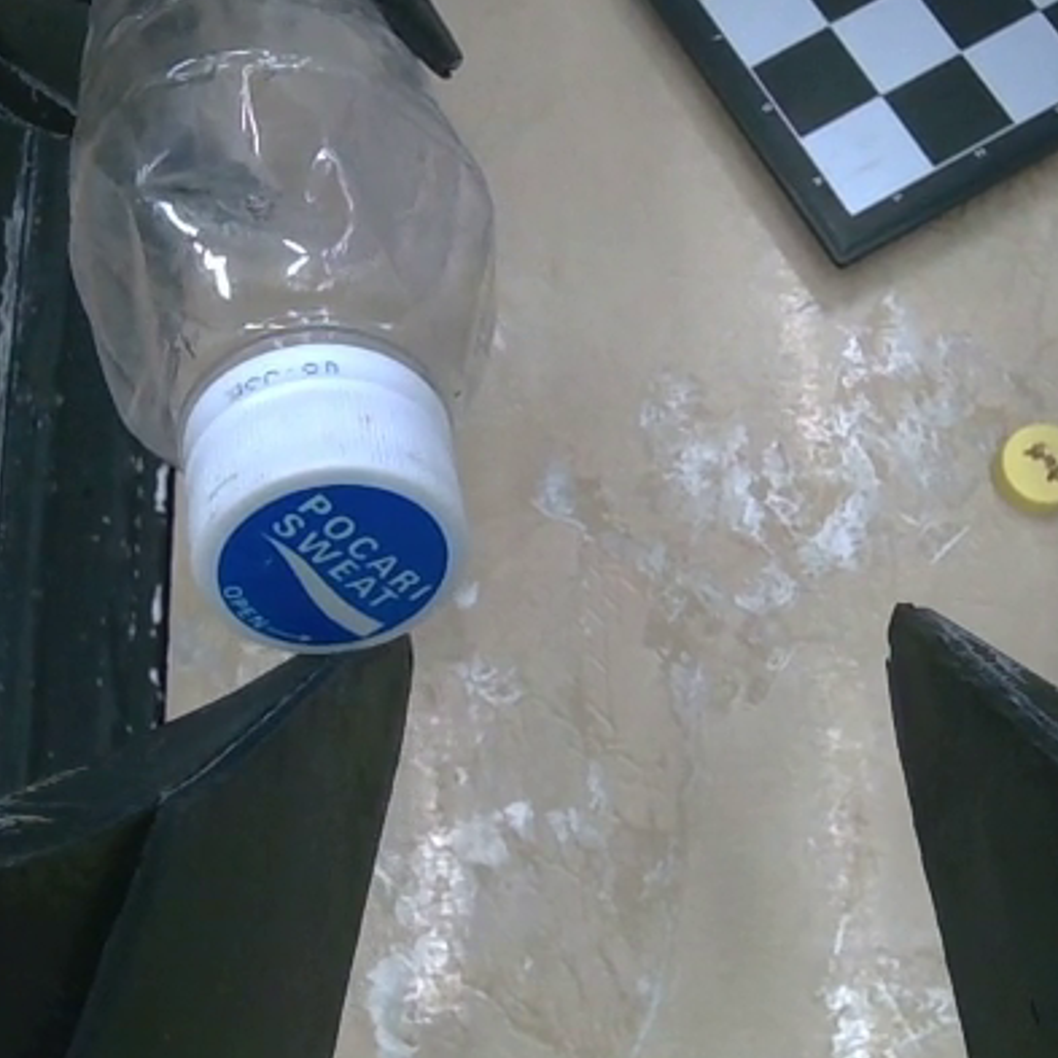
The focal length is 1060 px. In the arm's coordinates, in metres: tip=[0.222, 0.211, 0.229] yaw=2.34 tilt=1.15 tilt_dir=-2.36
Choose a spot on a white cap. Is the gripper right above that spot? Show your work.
White cap: pixel (327, 529)
Spot straight below the gripper: (665, 730)
Gap right in the picture ~ -0.030 m
Gap up in the picture ~ 0.004 m
Picture right, in the arm's axes = (cos(yaw), sin(yaw)) = (cos(2.34), sin(2.34)) = (-0.696, 0.718)
Picture up, in the arm's axes = (-sin(yaw), cos(yaw)) = (-0.718, -0.696)
Move = gap right * picture right + gap up * picture up = -0.030 * (-0.696, 0.718) + 0.004 * (-0.718, -0.696) = (0.018, -0.024) m
Target = tip + move = (0.222, 0.211) + (0.018, -0.024) = (0.240, 0.187) m
Distance to move = sqrt(0.018**2 + (-0.024)**2) = 0.030 m
Lined up (within 0.02 m)? 0.030 >= 0.02, so no
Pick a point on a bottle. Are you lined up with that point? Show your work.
Bottle: pixel (281, 246)
Spot straight below the gripper: (665, 730)
Gap right in the picture ~ -0.041 m
Gap up in the picture ~ 0.040 m
Picture right, in the arm's axes = (cos(yaw), sin(yaw)) = (cos(2.34), sin(2.34)) = (-0.696, 0.718)
Picture up, in the arm's axes = (-sin(yaw), cos(yaw)) = (-0.718, -0.696)
Move = gap right * picture right + gap up * picture up = -0.041 * (-0.696, 0.718) + 0.040 * (-0.718, -0.696) = (0.000, -0.057) m
Target = tip + move = (0.222, 0.211) + (0.000, -0.057) = (0.222, 0.154) m
Distance to move = sqrt(0.000**2 + (-0.057)**2) = 0.057 m
Lined up (within 0.02 m)? 0.057 >= 0.02, so no
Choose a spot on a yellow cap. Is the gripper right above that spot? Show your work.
Yellow cap: pixel (1040, 464)
Spot straight below the gripper: (665, 730)
Gap right in the picture ~ 0.129 m
Gap up in the picture ~ 0.088 m
Picture right, in the arm's axes = (cos(yaw), sin(yaw)) = (cos(2.34), sin(2.34)) = (-0.696, 0.718)
Picture up, in the arm's axes = (-sin(yaw), cos(yaw)) = (-0.718, -0.696)
Move = gap right * picture right + gap up * picture up = 0.129 * (-0.696, 0.718) + 0.088 * (-0.718, -0.696) = (-0.153, 0.031) m
Target = tip + move = (0.222, 0.211) + (-0.153, 0.031) = (0.069, 0.242) m
Distance to move = sqrt((-0.153)**2 + 0.031**2) = 0.156 m
Lined up (within 0.02 m)? 0.156 >= 0.02, so no
